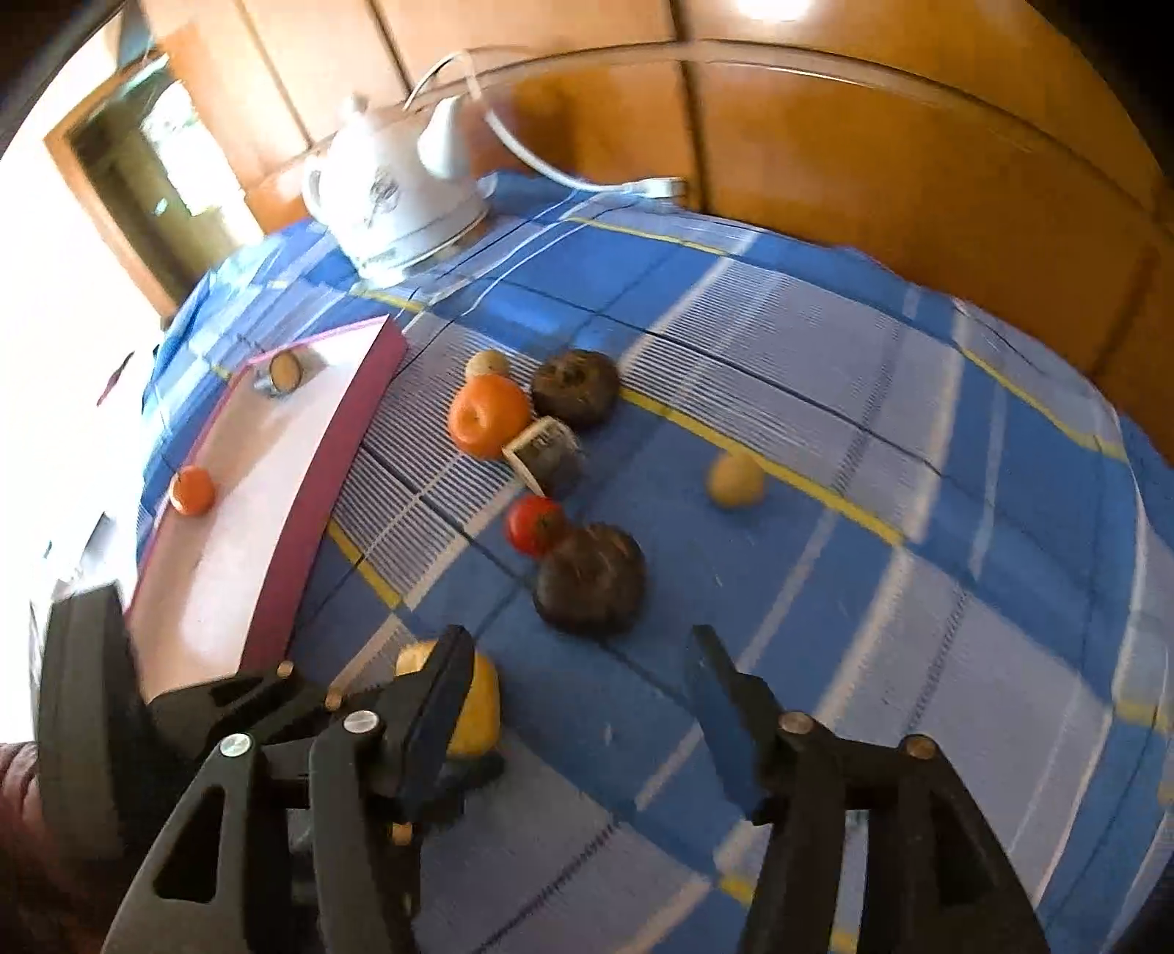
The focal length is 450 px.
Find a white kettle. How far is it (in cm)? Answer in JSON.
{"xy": [396, 197], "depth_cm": 29.4}
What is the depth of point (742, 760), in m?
0.066
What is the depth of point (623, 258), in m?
0.297
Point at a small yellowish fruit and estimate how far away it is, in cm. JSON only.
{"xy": [734, 481], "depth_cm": 18.0}
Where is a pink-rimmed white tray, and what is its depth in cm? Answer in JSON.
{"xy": [322, 470], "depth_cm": 22.1}
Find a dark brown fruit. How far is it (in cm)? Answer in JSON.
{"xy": [591, 579], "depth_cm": 16.5}
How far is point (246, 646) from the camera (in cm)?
16.4
